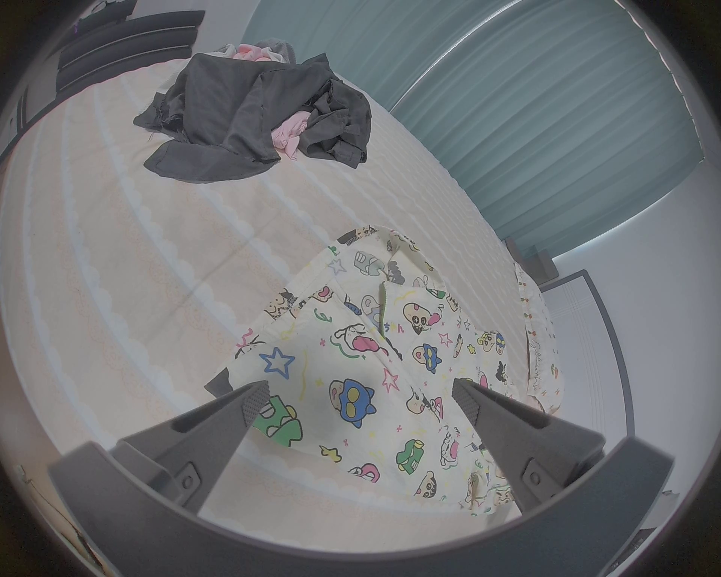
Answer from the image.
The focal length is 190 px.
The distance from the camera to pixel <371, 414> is 17.2 cm.
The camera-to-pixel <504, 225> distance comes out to 126.4 cm.
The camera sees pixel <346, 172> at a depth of 34.2 cm.
